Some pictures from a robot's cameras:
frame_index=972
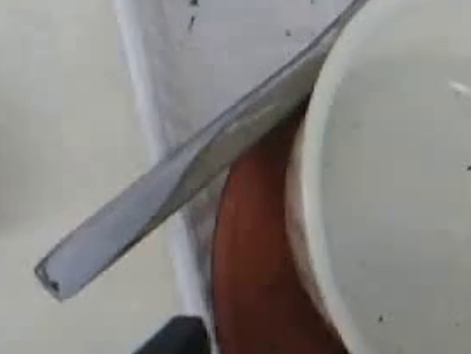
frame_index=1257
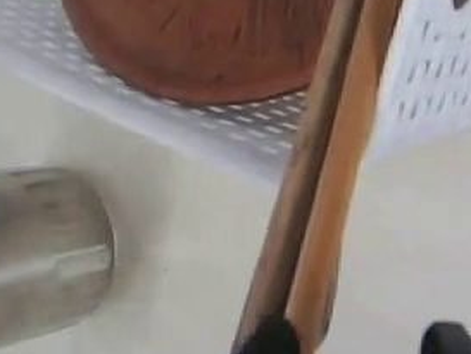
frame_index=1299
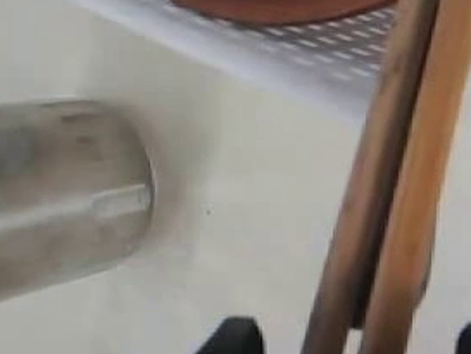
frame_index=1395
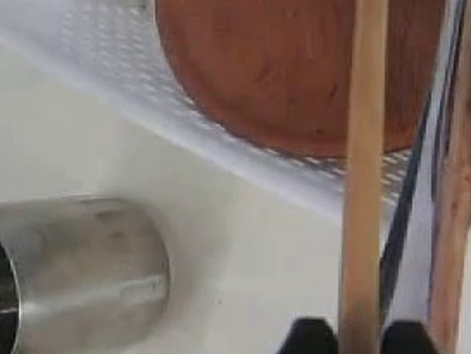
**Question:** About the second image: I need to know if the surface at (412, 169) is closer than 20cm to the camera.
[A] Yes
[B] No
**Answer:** [B]

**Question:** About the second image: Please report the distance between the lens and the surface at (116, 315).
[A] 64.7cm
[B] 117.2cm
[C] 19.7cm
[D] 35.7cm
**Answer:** [D]

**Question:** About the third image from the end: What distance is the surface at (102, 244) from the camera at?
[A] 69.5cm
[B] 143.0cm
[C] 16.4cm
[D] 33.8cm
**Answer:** [D]

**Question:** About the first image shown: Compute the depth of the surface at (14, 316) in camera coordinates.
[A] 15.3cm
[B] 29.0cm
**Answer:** [B]

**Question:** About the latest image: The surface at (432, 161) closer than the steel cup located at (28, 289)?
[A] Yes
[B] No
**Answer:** [A]

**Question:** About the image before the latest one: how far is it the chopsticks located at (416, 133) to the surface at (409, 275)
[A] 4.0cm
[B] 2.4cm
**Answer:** [B]

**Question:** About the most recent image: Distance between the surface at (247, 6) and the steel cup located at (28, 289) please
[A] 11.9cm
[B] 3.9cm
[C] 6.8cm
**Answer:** [A]

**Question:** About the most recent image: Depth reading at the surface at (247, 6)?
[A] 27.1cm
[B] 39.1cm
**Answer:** [A]

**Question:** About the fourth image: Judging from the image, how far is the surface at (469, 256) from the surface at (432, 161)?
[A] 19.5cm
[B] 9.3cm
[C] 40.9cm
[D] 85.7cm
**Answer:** [B]

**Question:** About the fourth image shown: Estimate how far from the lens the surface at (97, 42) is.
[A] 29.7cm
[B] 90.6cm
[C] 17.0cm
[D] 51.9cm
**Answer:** [A]

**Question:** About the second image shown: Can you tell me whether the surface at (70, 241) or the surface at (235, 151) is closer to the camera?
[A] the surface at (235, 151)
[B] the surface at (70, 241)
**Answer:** [A]

